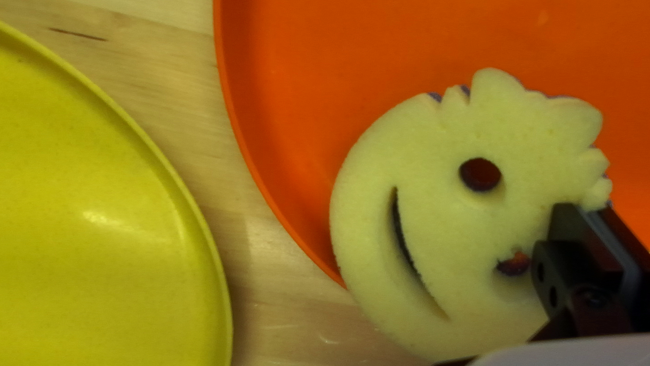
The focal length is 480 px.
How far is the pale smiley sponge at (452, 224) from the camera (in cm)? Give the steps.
Real size ≈ 9.9 cm
Edge pixels: (394, 340), (523, 87)
Apparent size = √((523 − 394)² + (340 − 87)²) = 284 px
Depth = focal length × real size / apparent size = 480 × 9.9 / 284 = 16.7 cm
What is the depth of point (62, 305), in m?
0.216
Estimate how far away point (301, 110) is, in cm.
19.2
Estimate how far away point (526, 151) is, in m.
0.148
